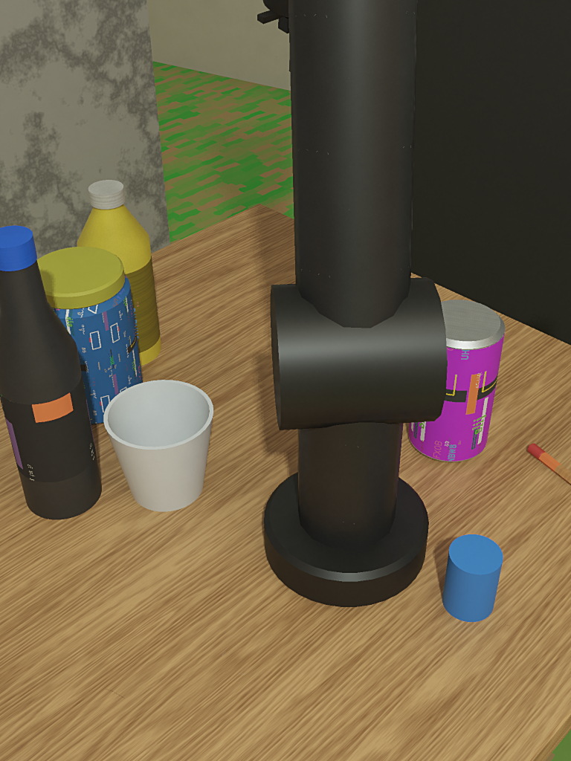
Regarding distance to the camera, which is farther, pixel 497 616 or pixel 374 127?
pixel 497 616

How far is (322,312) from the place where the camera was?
0.546m

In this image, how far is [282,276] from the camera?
39.51 inches

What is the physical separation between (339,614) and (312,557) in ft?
0.147

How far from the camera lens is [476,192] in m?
1.278

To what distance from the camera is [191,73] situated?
3.590 m

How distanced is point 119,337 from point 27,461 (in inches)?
5.36

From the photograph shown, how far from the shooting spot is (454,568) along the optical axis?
61.8cm

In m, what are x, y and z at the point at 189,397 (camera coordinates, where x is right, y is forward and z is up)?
(-0.076, 0.732, -0.013)

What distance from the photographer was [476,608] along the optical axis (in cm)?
63.0

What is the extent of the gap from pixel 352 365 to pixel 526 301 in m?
0.821

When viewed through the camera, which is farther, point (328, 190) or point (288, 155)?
point (288, 155)

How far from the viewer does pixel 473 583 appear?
61.4 centimetres

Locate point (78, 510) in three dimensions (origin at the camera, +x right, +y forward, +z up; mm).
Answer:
(-161, 720, -101)

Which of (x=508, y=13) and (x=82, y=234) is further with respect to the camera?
(x=508, y=13)

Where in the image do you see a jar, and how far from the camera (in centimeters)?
(95, 319), 74.1 centimeters

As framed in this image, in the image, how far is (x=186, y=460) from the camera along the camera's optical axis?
68.9 centimetres

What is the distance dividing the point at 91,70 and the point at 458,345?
0.668 metres

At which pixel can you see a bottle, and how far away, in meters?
(42, 389), 0.643 meters
